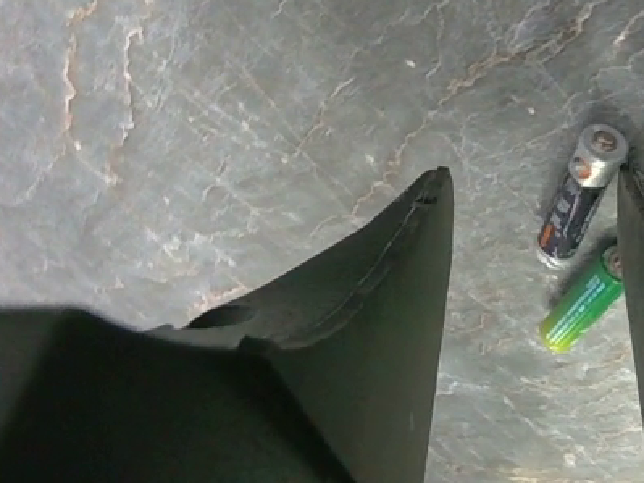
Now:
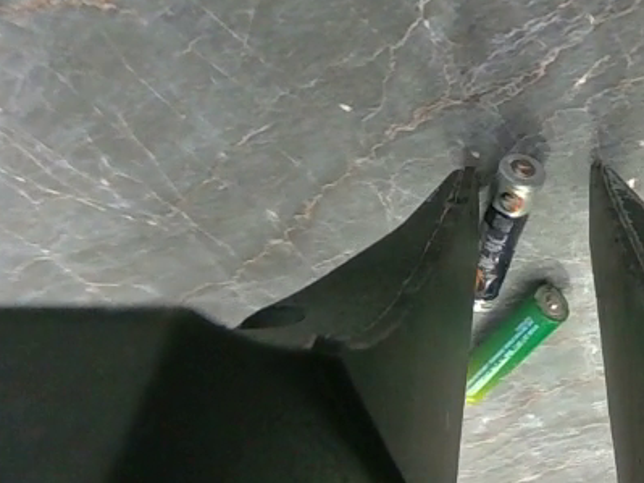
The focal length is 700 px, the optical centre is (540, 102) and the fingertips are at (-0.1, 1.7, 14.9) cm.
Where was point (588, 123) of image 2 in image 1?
[634, 82]
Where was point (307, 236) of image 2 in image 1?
[401, 180]
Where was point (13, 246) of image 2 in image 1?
[197, 173]
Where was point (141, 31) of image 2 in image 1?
out of view
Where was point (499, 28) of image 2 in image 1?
out of view
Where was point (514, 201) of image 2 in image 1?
[583, 168]
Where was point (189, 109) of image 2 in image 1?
[291, 63]
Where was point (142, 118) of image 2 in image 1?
[259, 71]
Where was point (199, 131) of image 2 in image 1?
[302, 83]
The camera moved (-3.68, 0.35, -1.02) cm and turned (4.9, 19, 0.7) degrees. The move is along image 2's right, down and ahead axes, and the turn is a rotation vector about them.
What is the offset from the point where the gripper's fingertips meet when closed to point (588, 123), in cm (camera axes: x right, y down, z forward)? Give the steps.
Same point in image 1: (634, 82)
Lens distortion: small
Without the rotation = (634, 82) rotated by (-4.9, -19, -0.7) degrees = (399, 143)
Disparity in x = 399 - 588 = -189 px
Pixels from centre = 399 - 540 = -141 px
Depth = (focal length * move right - pixels from centre * move ahead) / disparity = (700 * (-3.68) - (-141) * (-1.02)) / (-189) = (-2576 - 143.82) / (-189) = -2719.82 / (-189) = 14.4 cm
Right of the camera = (x - centre x) * depth / focal length = (588 - 540) * 14.4 / 700 = 1.0 cm
Down from the camera = (y - centre y) * depth / focal length = (123 - 102) * 14.4 / 700 = 0.4 cm
From the fingertips = (right, down, depth) - fingertips = (1.0, 0.4, 14.4) - (-0.1, 1.7, 14.9) = (1.1, -1.3, -0.5) cm
Would closing now pinch that exact spot? maybe
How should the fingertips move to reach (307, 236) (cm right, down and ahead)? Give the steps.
Same point in image 1: (401, 180)
Lens distortion: small
Without the rotation = (401, 180) rotated by (-4.9, -19, -0.7) degrees = (129, 260)
Disparity in x = 129 - 307 = -178 px
Pixels from centre = 129 - 540 = -411 px
Depth = (focal length * move right - pixels from centre * move ahead) / disparity = (700 * (-3.68) - (-411) * (-1.02)) / (-178) = (-2576 - 419.22) / (-178) = -2995.22 / (-178) = 16.8 cm
Right of the camera = (x - centre x) * depth / focal length = (307 - 540) * 16.8 / 700 = -5.6 cm
Down from the camera = (y - centre y) * depth / focal length = (236 - 102) * 16.8 / 700 = 3.2 cm
From the fingertips = (right, down, depth) - fingertips = (-5.6, 3.2, 16.8) - (-0.1, 1.7, 14.9) = (-5.5, 1.5, 1.9) cm
Would closing now pinch that exact spot? no
